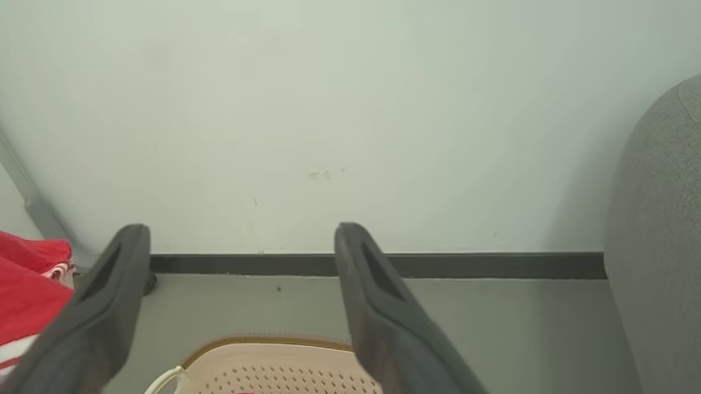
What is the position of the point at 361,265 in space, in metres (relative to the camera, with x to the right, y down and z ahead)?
(0.002, 0.014, 0.099)

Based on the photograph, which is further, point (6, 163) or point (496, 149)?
point (6, 163)

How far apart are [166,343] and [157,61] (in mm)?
482

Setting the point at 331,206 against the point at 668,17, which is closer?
the point at 668,17

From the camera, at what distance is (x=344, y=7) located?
1.944 feet

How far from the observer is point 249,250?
0.861 metres

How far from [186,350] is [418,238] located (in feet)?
1.411

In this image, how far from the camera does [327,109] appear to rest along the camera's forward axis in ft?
2.211

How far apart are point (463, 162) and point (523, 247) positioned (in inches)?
6.55

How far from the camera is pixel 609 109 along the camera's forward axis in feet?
1.972

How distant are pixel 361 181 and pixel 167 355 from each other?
444mm

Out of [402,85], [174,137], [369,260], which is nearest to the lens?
[369,260]

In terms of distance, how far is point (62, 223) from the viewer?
936 mm

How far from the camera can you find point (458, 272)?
0.774 m

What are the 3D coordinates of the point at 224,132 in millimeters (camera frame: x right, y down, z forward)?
(-198, -104, 728)

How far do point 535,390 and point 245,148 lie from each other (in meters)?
0.522

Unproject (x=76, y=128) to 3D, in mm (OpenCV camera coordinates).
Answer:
(-496, -128, 784)

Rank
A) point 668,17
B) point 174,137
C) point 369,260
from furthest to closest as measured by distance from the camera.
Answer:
point 174,137 → point 668,17 → point 369,260

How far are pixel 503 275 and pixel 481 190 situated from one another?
0.153 meters

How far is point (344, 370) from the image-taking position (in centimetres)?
54.0

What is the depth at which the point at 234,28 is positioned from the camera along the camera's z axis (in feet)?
2.072

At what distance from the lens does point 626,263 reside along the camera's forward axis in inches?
20.21
